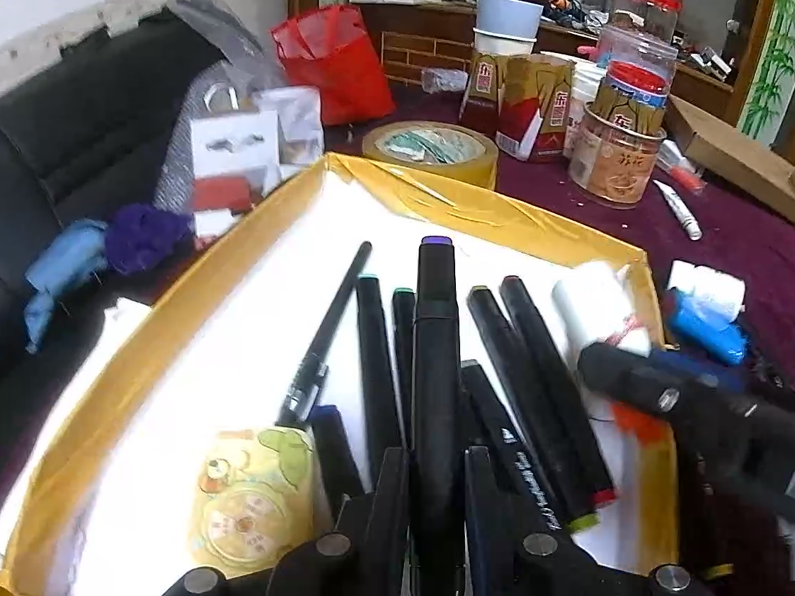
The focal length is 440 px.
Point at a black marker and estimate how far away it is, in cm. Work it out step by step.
Position in the image: (435, 379)
Endpoints: (411, 463), (463, 463)
Size in the image = 463 - 411 = 52 px
True size ≈ 1.4 cm
Depth = focal length × true size / size in the image = 440 × 1.4 / 52 = 11.8 cm
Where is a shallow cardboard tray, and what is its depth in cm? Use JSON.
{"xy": [531, 216], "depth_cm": 27.1}
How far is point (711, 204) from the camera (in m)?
0.437
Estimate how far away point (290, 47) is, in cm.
84.7
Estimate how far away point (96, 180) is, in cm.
71.5
